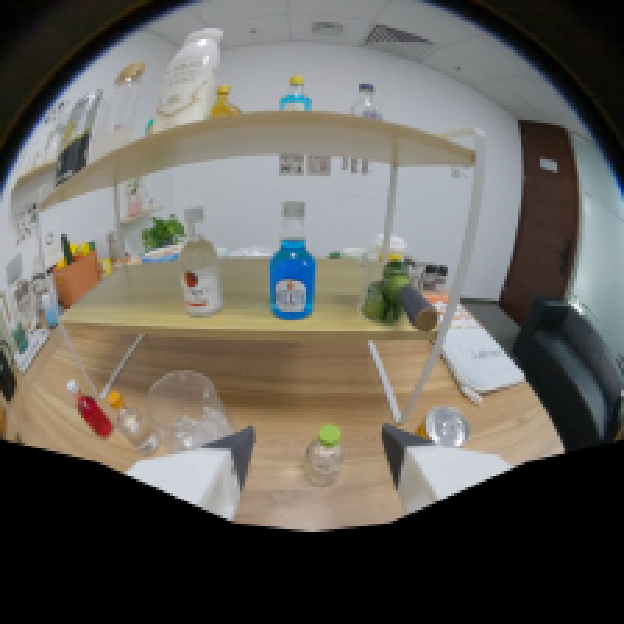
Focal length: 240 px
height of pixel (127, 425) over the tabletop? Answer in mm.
63 millimetres
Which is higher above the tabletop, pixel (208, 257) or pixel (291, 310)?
pixel (208, 257)
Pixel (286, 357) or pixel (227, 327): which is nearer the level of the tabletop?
pixel (286, 357)
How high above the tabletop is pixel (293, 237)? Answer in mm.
231 millimetres
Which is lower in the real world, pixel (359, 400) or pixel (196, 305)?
pixel (359, 400)
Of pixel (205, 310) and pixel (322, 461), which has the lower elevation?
pixel (322, 461)
